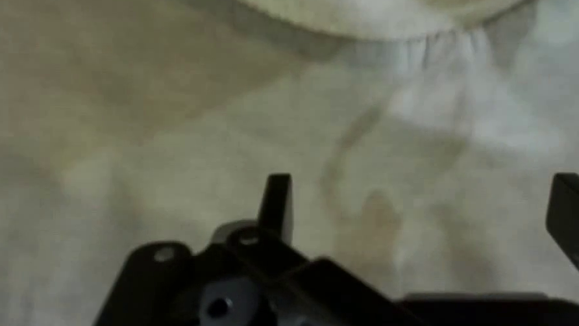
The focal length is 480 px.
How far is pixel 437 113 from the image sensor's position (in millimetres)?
273

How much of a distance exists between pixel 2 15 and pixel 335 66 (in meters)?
0.175

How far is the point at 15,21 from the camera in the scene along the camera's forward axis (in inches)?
9.18

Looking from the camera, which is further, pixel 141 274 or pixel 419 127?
pixel 419 127

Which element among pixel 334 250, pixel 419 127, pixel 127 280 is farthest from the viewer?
pixel 419 127

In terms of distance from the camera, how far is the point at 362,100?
28.4 centimetres

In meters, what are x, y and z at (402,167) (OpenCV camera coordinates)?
(0.062, 0.003, 0.254)

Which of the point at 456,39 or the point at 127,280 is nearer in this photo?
the point at 127,280

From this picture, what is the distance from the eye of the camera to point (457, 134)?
264 mm

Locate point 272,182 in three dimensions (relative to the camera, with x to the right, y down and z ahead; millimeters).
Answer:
(-5, 6, 151)

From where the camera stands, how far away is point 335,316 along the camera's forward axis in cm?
8.3

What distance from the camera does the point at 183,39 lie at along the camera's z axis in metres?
0.278

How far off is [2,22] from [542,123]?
10.89 inches

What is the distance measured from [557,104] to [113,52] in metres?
0.242

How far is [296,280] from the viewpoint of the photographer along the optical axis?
94mm

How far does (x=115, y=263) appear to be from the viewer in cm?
19.4

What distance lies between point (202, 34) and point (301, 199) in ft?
0.392
